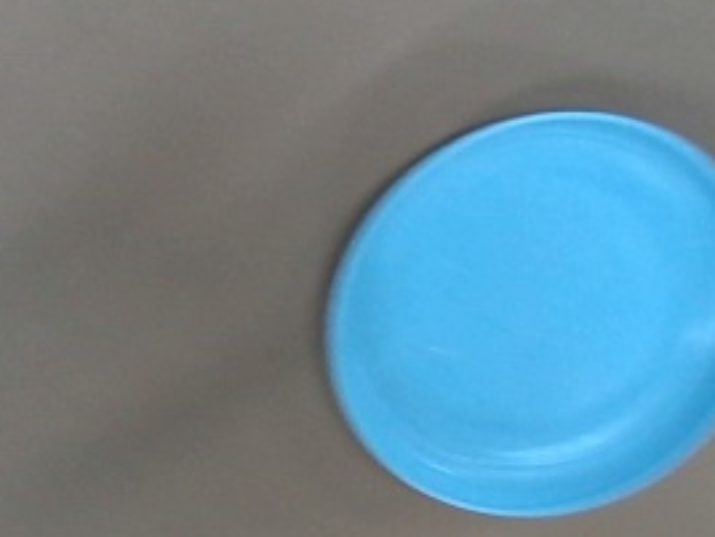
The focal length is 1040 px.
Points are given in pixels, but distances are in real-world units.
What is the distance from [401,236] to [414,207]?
0.015 m

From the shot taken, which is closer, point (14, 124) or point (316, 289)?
point (14, 124)

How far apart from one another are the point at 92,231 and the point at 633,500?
0.302m

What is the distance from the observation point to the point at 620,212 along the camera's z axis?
18.35 inches

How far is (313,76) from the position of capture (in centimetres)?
43.5

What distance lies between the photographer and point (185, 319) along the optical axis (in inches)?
18.48

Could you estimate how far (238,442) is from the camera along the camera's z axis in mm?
495

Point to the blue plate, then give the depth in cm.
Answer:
[550,313], 48.2 cm

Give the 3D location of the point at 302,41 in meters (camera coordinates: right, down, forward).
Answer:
(-0.023, -0.094, 0.429)

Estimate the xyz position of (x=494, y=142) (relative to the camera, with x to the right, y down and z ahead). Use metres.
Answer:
(0.059, -0.054, 0.446)

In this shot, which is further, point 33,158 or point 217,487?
point 217,487

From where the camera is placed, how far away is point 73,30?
418 mm

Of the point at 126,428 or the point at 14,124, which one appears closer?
the point at 14,124

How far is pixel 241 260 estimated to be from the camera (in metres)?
0.462

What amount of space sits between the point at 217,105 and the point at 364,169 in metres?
0.069

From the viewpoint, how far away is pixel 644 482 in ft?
1.626

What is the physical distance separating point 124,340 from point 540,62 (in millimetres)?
222

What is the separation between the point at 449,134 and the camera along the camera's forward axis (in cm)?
45.0
